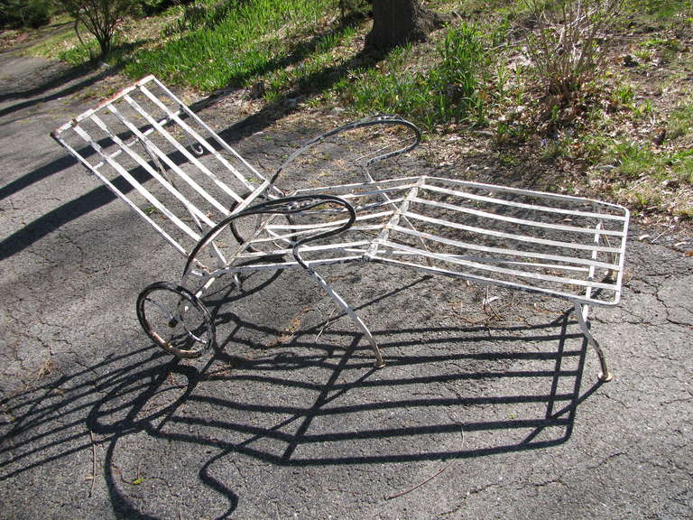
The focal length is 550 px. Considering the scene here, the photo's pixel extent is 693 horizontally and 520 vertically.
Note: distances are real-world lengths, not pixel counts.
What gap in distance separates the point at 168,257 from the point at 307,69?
12.4 feet

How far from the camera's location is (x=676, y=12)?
5879 mm

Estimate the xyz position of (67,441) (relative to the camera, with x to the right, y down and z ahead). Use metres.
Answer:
(-1.47, 0.95, 2.89)

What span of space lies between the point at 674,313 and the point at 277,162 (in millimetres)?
3591

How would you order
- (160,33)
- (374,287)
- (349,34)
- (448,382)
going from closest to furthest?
(448,382), (374,287), (349,34), (160,33)

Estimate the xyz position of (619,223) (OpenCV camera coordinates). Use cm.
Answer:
(184, -25, 370)

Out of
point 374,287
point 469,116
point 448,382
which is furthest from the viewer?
point 469,116

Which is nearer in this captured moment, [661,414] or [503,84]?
[661,414]

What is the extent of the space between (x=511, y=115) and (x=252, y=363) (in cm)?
335

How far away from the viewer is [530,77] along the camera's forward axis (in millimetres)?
5500

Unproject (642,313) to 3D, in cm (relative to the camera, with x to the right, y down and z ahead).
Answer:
(162, 29, 301)

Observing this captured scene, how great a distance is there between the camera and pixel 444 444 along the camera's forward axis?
8.23ft

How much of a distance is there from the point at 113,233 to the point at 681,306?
13.9 feet

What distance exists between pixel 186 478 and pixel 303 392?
2.28ft

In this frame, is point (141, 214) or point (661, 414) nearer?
point (661, 414)

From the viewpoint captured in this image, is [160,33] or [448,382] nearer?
[448,382]

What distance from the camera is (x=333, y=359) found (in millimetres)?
3066

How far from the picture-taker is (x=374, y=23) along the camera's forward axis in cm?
702

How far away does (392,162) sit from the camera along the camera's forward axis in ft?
16.1

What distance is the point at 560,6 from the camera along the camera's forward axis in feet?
19.4

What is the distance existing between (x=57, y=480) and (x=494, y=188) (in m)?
2.75

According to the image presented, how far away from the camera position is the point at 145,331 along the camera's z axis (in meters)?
3.21

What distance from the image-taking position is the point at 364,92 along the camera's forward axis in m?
5.96
